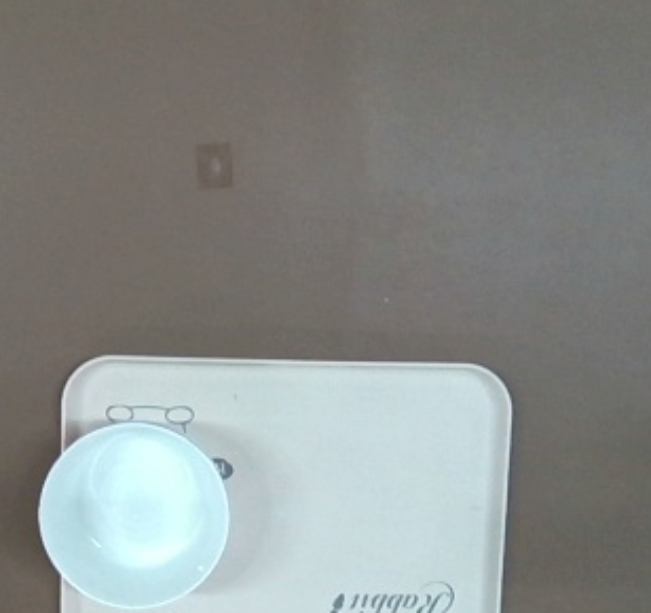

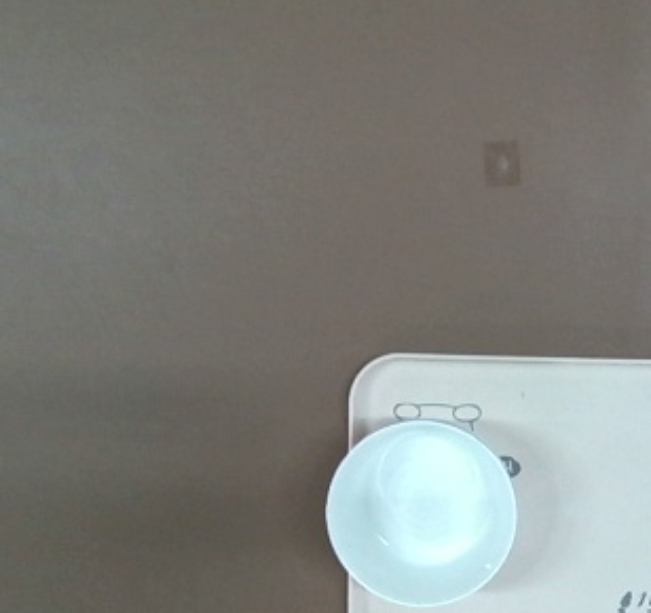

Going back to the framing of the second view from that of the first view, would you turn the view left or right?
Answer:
left
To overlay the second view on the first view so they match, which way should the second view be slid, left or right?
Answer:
left
